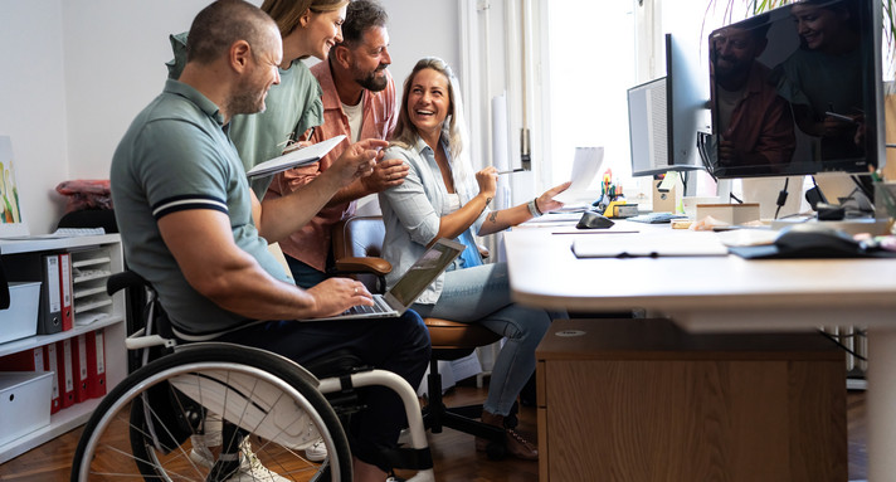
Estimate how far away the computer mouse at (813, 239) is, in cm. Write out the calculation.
Opposite edges: (772, 243), (861, 243)
Actual size ≈ 11.3 cm
Size in pixels = 861 - 772 = 89 px
Focal length ≈ 790 px
Depth = focal length · actual size / size in pixels = 790 · 11.3 / 89 = 100.3 cm
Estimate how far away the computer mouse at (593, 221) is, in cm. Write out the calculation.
Opposite edges: (577, 222), (614, 223)
Actual size ≈ 9.6 cm
Size in pixels = √((614 - 577)² + (223 - 222)²) = 37 px
Depth = focal length · actual size / size in pixels = 790 · 9.6 / 37 = 205.0 cm
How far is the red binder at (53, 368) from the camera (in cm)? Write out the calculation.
Opposite edges: (49, 344), (56, 413)
Actual size ≈ 26.2 cm
Size in pixels = √((56 - 49)² + (413 - 344)²) = 69 px
Depth = focal length · actual size / size in pixels = 790 · 26.2 / 69 = 300.0 cm
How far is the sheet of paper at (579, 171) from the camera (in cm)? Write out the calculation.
Opposite edges: (593, 146), (571, 202)
Actual size ≈ 18.7 cm
Size in pixels = √((593 - 571)² + (202 - 146)²) = 60 px
Depth = focal length · actual size / size in pixels = 790 · 18.7 / 60 = 246.2 cm
